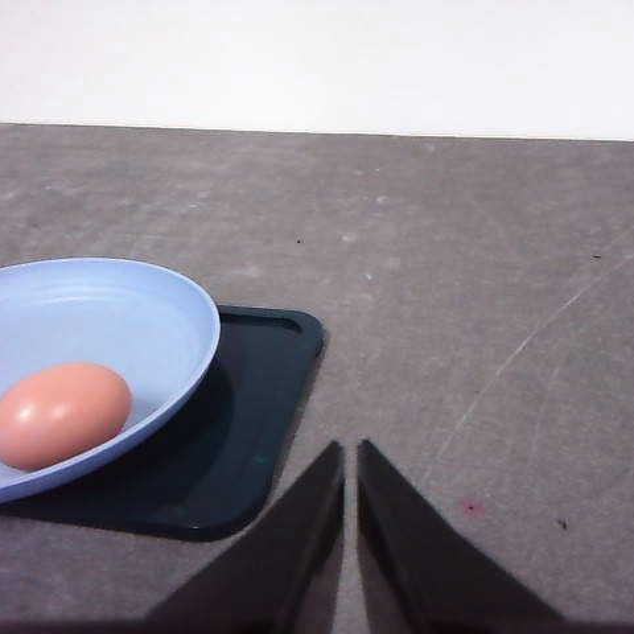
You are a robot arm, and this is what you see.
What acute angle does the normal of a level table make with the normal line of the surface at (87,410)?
Approx. 40 deg
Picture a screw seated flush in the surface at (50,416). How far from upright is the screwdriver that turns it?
Approx. 34 deg
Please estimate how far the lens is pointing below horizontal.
Approx. 33 deg
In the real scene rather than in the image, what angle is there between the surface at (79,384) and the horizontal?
Approx. 23 deg
